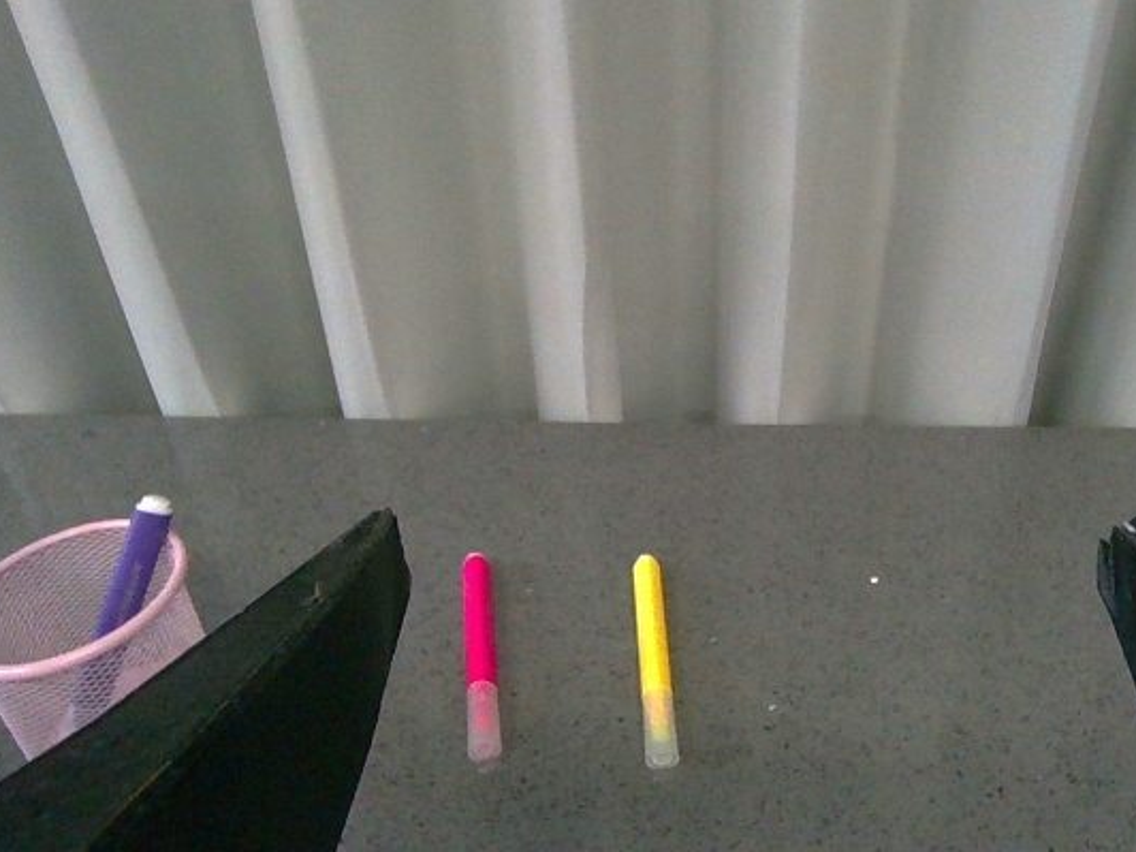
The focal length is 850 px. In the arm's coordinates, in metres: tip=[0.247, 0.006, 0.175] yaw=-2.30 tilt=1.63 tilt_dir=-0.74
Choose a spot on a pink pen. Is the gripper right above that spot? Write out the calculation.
Pink pen: at (479, 607)
Going straight down, the gripper lands: below the image
Error right in the image ≈ -0.121 m
Error up in the image ≈ 0.274 m
Image right, in the arm's axes = (cos(yaw), sin(yaw)) = (cos(-2.30), sin(-2.30)) = (-0.666, -0.746)
Image up, in the arm's axes = (-sin(yaw), cos(yaw)) = (0.746, -0.666)
Move = error right × image right + error up × image up = -0.121 × (-0.666, -0.746) + 0.274 × (0.746, -0.666) = (0.285, -0.092) m
Target = tip + move = (0.247, 0.006) + (0.285, -0.092) = (0.532, -0.086) m
Length of the move = √(0.285² + (-0.092)²) = 0.299 m
Lined up (within 0.02 m)? 0.299 ≥ 0.02, so no
